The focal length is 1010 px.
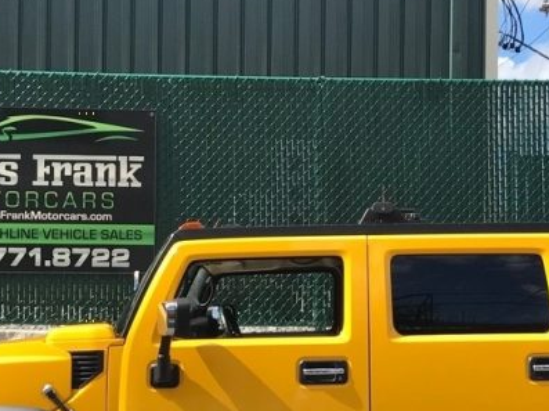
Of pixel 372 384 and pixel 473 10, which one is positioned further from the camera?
pixel 473 10

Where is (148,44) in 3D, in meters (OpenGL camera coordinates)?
(-1.15, 1.47, -9.48)

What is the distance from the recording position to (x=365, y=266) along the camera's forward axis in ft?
15.7

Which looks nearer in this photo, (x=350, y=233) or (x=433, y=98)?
(x=350, y=233)

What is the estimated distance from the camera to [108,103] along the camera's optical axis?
7.89 m

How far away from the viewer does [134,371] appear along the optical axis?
4705mm

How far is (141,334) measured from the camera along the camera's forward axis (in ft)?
15.6

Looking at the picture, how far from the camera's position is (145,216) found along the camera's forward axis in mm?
7755

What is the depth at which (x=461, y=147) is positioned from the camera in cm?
779

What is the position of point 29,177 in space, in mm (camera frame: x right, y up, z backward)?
(-1834, 204, -7790)

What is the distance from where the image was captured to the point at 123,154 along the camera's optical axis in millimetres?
7805

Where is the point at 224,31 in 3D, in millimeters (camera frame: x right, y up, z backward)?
(-452, 1605, -9468)

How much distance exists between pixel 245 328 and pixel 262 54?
10.7 ft

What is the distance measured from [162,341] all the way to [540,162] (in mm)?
4139

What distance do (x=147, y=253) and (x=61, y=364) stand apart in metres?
3.03

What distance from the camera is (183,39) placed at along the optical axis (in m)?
9.49

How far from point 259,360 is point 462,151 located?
3660 mm

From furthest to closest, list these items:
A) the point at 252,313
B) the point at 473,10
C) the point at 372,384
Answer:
the point at 473,10 > the point at 252,313 > the point at 372,384

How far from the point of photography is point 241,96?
7.89 m

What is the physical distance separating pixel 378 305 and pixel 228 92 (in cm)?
357

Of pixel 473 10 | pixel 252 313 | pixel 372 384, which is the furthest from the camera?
pixel 473 10

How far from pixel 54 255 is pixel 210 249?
10.2 ft

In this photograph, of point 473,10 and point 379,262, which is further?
point 473,10
